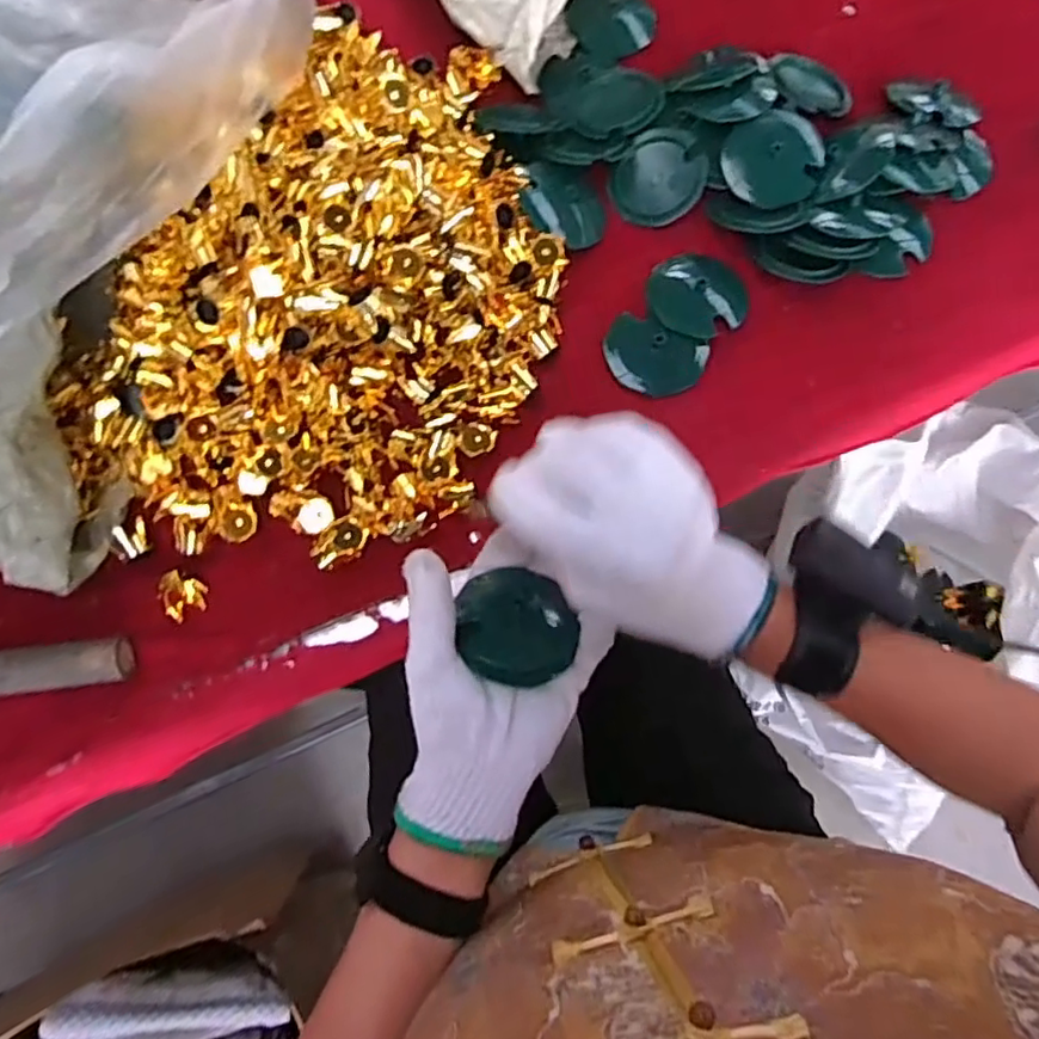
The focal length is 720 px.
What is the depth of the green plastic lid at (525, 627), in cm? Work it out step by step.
Opposite edges: (455, 629), (580, 629)
Physical size ≈ 7.7 cm
Size in pixels = 580 − 455 = 125 px
Depth = focal length × physical size / size in pixels = 720 × 7.7 / 125 = 44.4 cm
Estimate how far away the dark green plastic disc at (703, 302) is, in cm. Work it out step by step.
Opposite edges: (646, 297), (749, 297)
Physical size ≈ 7.9 cm
Size in pixels = 749 − 646 = 103 px
Depth = focal length × physical size / size in pixels = 720 × 7.9 / 103 = 55.2 cm
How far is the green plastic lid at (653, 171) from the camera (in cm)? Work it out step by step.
Opposite edges: (609, 176), (709, 176)
Physical size ≈ 7.8 cm
Size in pixels = 709 − 609 = 100 px
Depth = focal length × physical size / size in pixels = 720 × 7.8 / 100 = 56.2 cm
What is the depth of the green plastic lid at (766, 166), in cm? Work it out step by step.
Opposite edges: (719, 160), (824, 160)
Physical size ≈ 8.5 cm
Size in pixels = 824 − 719 = 105 px
Depth = focal length × physical size / size in pixels = 720 × 8.5 / 105 = 58.3 cm
